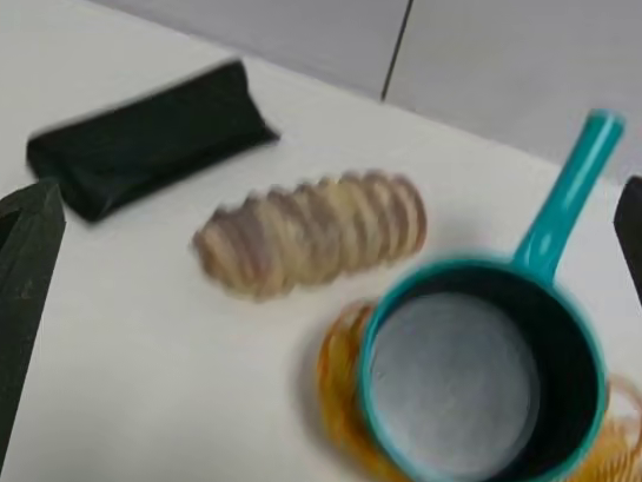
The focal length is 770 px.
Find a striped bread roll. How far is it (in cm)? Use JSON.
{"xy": [311, 230], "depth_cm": 47.1}
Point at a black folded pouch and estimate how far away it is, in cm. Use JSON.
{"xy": [152, 137], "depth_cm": 52.6}
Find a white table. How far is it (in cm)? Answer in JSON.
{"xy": [146, 467], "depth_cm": 40.0}
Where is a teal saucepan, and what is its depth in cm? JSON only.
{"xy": [476, 391], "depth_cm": 39.0}
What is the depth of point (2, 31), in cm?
63.8
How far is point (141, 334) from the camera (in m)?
0.455
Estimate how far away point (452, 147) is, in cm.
60.4
